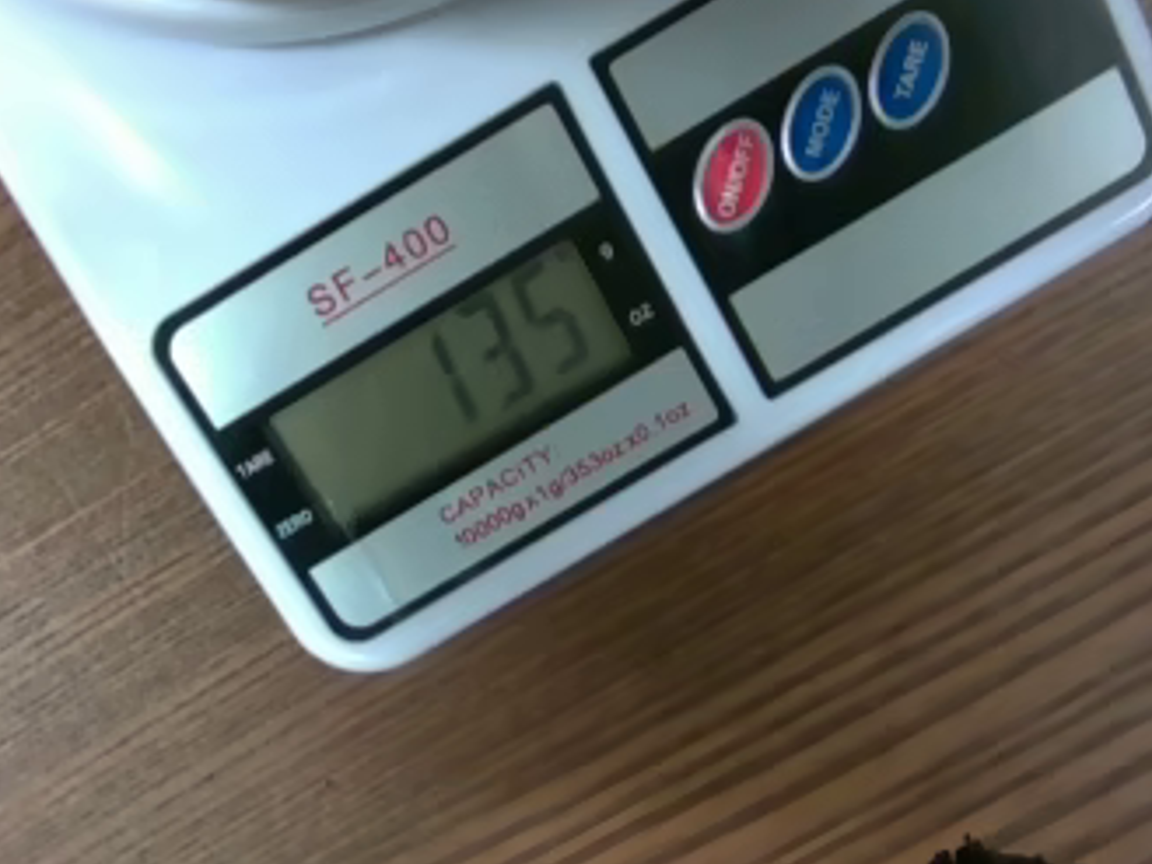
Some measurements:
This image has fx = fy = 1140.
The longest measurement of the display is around 0.050m.
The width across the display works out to 0.021m.
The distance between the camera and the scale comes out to 0.161m.
